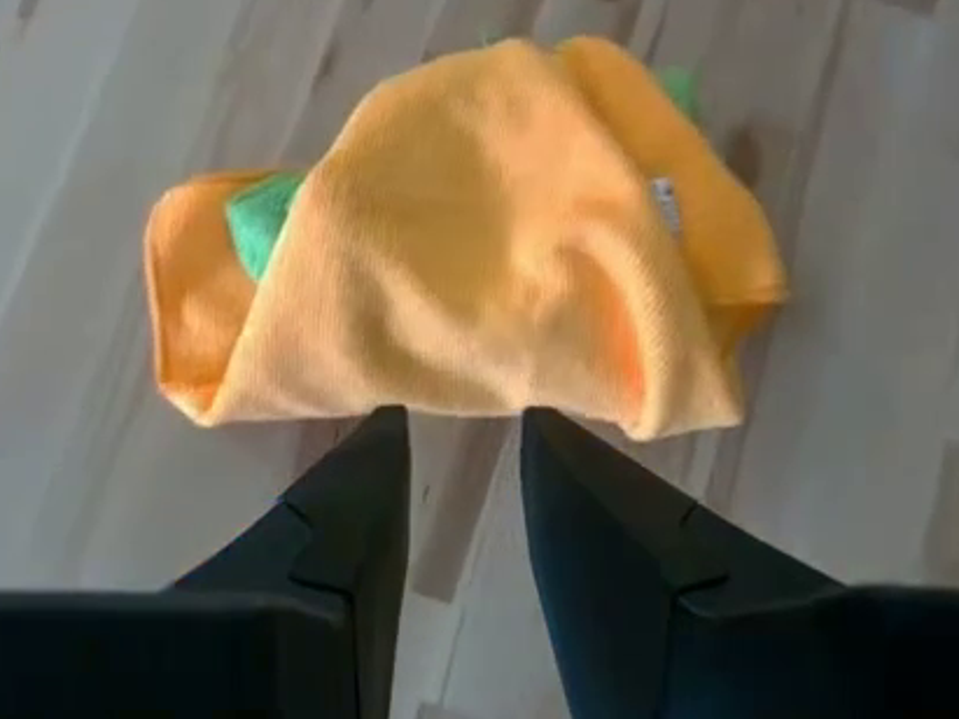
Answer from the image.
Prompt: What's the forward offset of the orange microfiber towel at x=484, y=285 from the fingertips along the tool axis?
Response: 16.7cm

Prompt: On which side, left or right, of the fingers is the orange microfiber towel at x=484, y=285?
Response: Right

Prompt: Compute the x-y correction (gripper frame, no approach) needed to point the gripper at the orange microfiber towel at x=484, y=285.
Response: Right: 1.8cm, down: 2.9cm

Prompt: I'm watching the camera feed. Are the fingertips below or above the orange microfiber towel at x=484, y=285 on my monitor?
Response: Below

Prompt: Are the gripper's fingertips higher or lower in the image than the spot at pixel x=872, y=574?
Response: Higher

